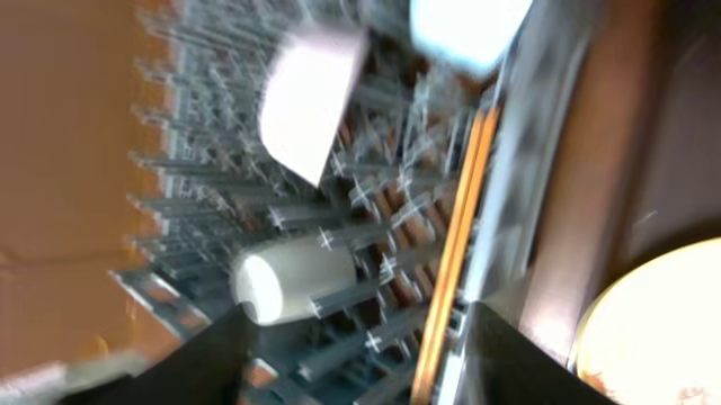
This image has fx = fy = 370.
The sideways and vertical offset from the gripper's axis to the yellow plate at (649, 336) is 6.9 inches right and 3.7 inches down.
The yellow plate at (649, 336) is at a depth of 8.6 inches.
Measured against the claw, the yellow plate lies right.
